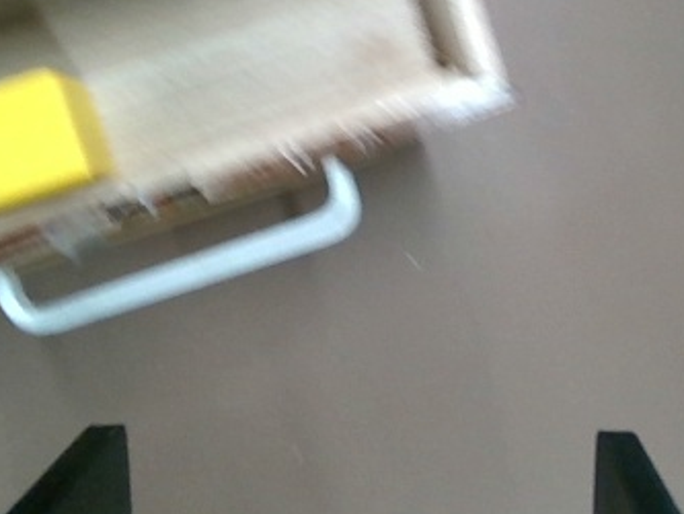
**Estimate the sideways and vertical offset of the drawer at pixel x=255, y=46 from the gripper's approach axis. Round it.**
7 centimetres to the left, 9 centimetres up

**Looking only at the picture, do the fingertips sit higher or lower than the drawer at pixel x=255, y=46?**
lower

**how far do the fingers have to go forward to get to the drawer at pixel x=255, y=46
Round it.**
24 centimetres

